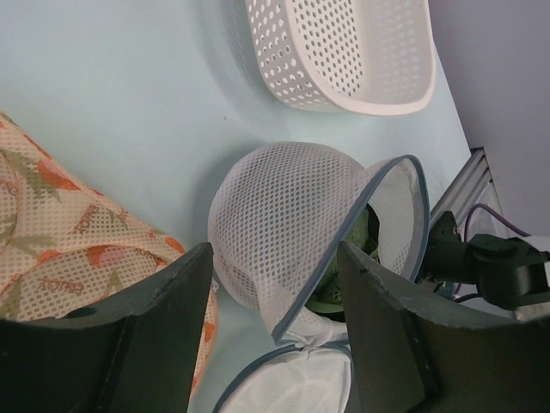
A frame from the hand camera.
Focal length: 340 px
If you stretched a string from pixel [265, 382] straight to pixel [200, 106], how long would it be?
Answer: 24.8 cm
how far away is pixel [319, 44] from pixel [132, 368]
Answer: 41.9 cm
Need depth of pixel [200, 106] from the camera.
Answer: 31.1 cm
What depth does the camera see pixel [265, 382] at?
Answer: 27.5 cm
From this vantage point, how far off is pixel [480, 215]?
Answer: 67.5 cm
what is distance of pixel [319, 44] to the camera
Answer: 40.8 cm
